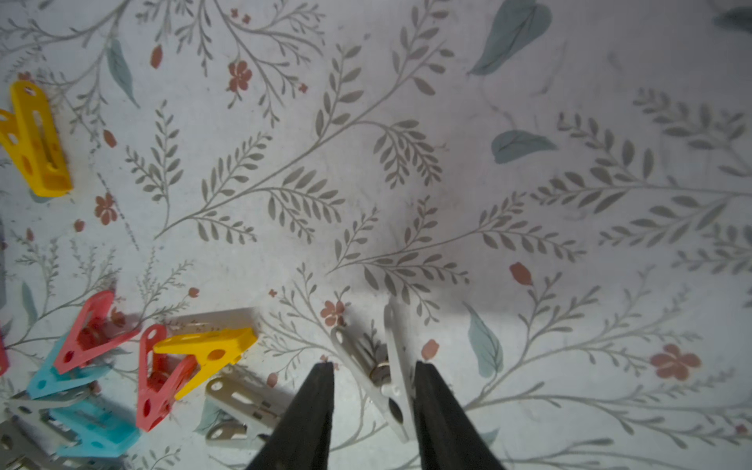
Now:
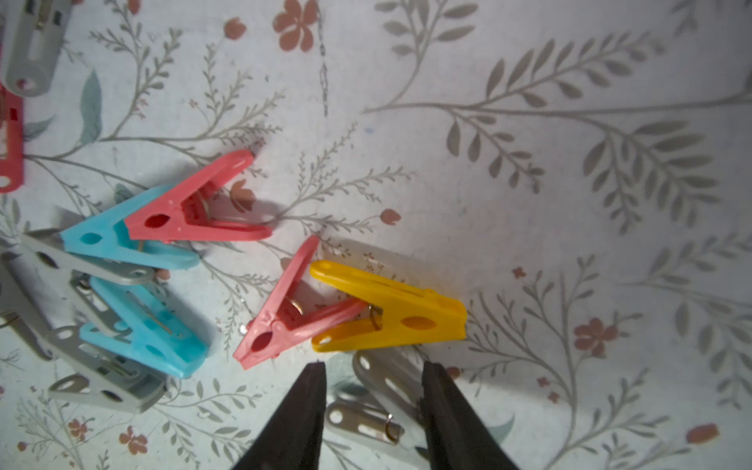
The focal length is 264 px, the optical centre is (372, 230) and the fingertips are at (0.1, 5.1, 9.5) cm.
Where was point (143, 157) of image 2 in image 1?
[61, 319]
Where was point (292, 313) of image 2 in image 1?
[164, 380]
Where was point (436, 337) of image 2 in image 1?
[230, 359]
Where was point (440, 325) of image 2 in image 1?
[227, 350]
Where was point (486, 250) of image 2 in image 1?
[249, 287]
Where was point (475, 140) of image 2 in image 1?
[212, 227]
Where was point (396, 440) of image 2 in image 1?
[246, 435]
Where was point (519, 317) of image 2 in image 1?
[288, 320]
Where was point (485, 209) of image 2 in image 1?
[236, 263]
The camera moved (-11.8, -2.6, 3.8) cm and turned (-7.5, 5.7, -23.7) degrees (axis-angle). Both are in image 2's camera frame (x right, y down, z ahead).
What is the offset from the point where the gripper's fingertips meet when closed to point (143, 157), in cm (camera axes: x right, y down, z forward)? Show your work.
Same point in image 1: (61, 319)
Lens distortion: small
With the camera's turn undone = (61, 319) rotated by (7.5, -5.7, 23.7) degrees = (-13, 138)
Disparity in x = -13 - 143 = -156 px
Pixels from centre = -13 - 372 = -385 px
Depth = (focal length × move right - pixels from centre × move ahead) / disparity = (264 × (-11.8) - (-385) × 3.8) / (-156) = (-3115.2 - (-1463)) / (-156) = -1652.2 / (-156) = 10.6 cm
Right of the camera ≈ -9.3 cm
Down from the camera ≈ -2.8 cm
Offset = (right, down, depth) - fingertips = (-9.3, -2.8, 10.6) - (0.1, 5.1, 9.5) = (-9.4, -7.9, 1.1) cm
Between the fingers? no
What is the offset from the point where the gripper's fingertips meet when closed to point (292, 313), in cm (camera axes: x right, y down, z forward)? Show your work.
Same point in image 1: (164, 380)
Lens distortion: small
With the camera's turn undone = (164, 380) rotated by (7.5, -5.7, 23.7) degrees = (89, 246)
Disparity in x = 89 - 292 = -203 px
Pixels from centre = 89 - 372 = -283 px
Depth = (focal length × move right - pixels from centre × move ahead) / disparity = (264 × (-11.8) - (-283) × 3.8) / (-203) = (-3115.2 - (-1075.4)) / (-203) = -2039.8 / (-203) = 10.0 cm
Right of the camera ≈ -3.0 cm
Down from the camera ≈ 2.9 cm
Offset = (right, down, depth) - fingertips = (-3.0, 2.9, 10.0) - (0.1, 5.1, 9.5) = (-3.1, -2.2, 0.5) cm
Between the fingers? maybe
